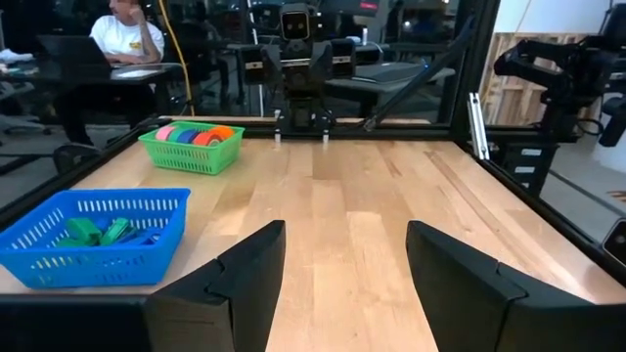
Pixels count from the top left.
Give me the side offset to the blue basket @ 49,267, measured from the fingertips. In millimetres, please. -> Left by 258 mm
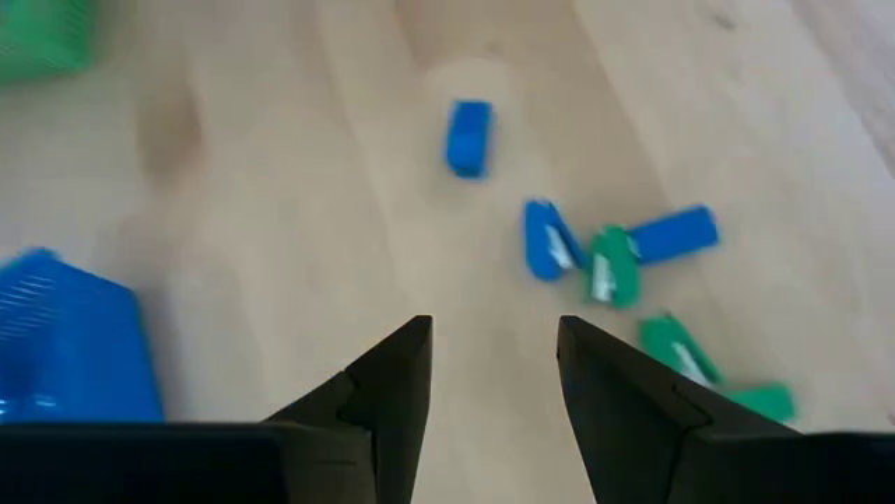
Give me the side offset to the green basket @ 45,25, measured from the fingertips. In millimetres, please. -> Left by 263 mm
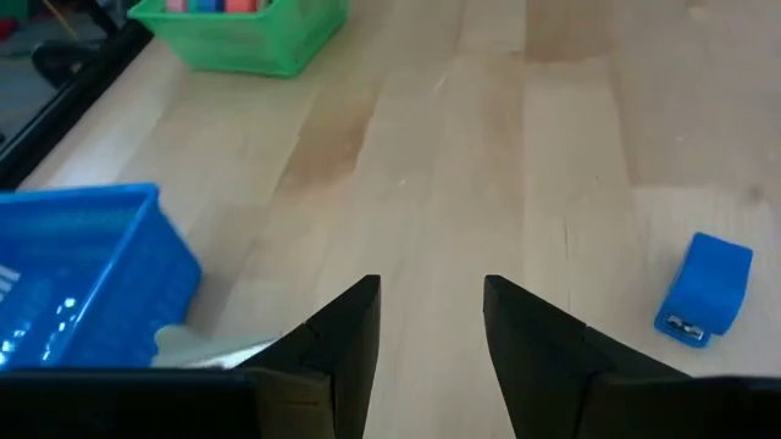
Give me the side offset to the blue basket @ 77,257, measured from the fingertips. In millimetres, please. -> Left by 189 mm
